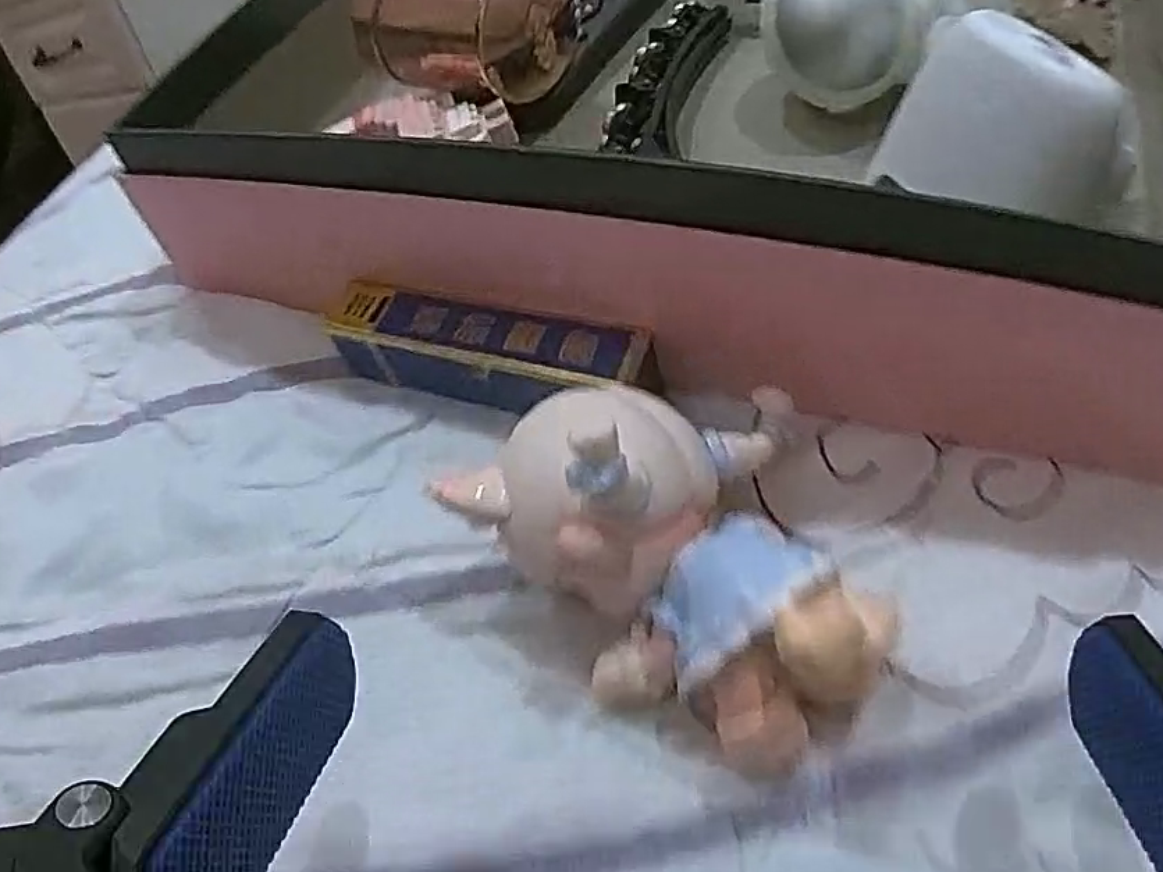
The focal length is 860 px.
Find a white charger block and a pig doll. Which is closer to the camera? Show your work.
White charger block: pixel (1003, 120), depth ≈ 15.8 cm
Pig doll: pixel (601, 497), depth ≈ 13.1 cm
Comparison: 13.1 < 15.8
Closer: pig doll
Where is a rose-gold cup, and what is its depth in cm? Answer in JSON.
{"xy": [462, 20], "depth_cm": 20.5}
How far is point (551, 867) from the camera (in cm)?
12.5
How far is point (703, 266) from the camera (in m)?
0.155
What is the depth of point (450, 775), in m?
0.137
